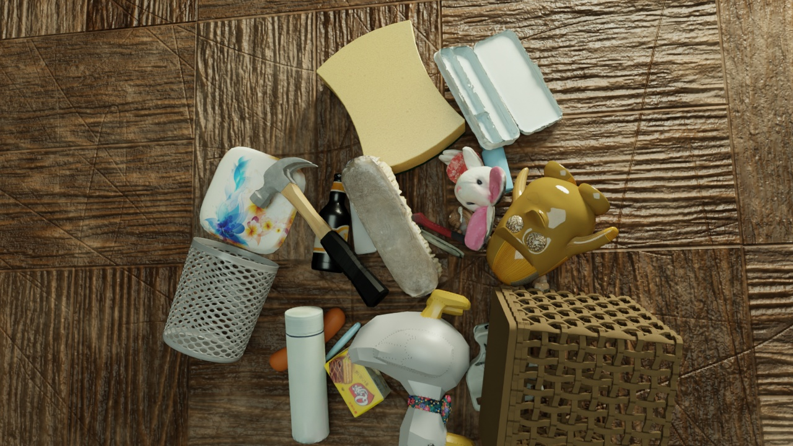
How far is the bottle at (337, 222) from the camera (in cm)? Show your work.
Edge pixels: (339, 173), (322, 271)
Real size across the view ≈ 18.3 cm
Apparent size = √((339 − 322)² + (271 − 173)²) = 99 px
Focal length ≈ 570 px
Distance = focal length × real size ÷ apparent size = 570 × 18.3 ÷ 99 = 105.4 cm
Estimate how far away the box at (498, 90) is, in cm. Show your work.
Edge pixels: (456, 46), (509, 145)
Real size across the view ≈ 20.2 cm
Apparent size = √((509 − 456)² + (145 − 46)²) = 112 px
Distance = focal length × real size ÷ apparent size = 570 × 20.2 ÷ 112 = 102.8 cm
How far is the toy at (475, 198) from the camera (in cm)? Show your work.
Edge pixels: (450, 149), (480, 249)
Real size across the view ≈ 18.0 cm
Apparent size = √((480 − 450)² + (249 − 149)²) = 104 px
Distance = focal length × real size ÷ apparent size = 570 × 18.0 ÷ 104 = 98.7 cm
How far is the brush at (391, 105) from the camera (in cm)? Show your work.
Edge pixels: (358, 37), (426, 161)
Real size across the view ≈ 26.2 cm
Apparent size = √((426 − 358)² + (161 − 37)²) = 141 px
Distance = focal length × real size ÷ apparent size = 570 × 26.2 ÷ 141 = 105.9 cm
